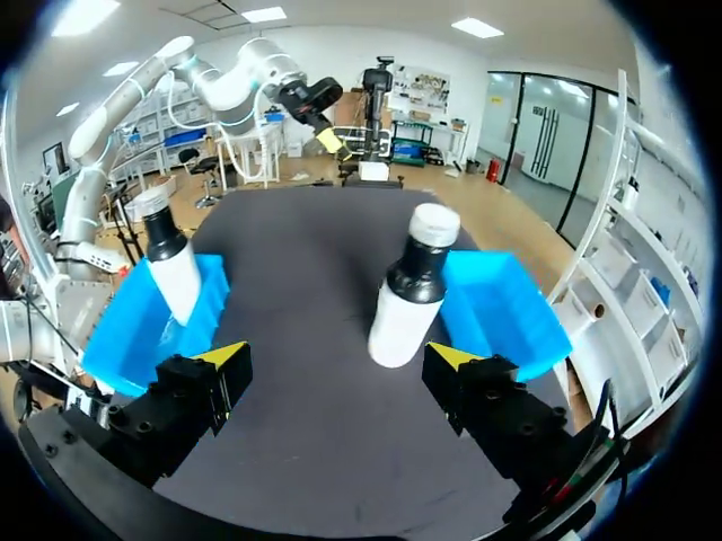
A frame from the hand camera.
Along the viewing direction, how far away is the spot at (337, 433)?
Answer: 0.210 m.
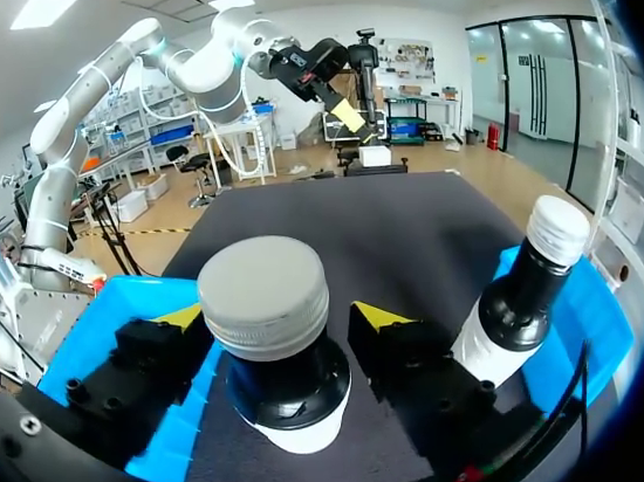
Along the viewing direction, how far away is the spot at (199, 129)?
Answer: 3.529 m.
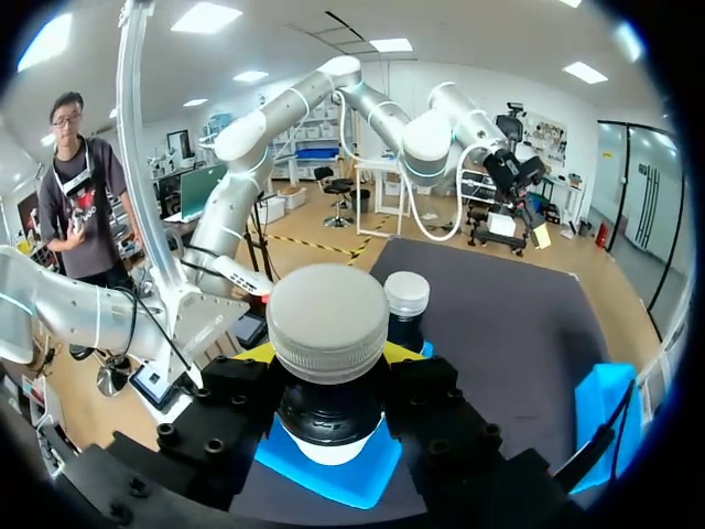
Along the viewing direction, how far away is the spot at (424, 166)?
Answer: 0.432 m.
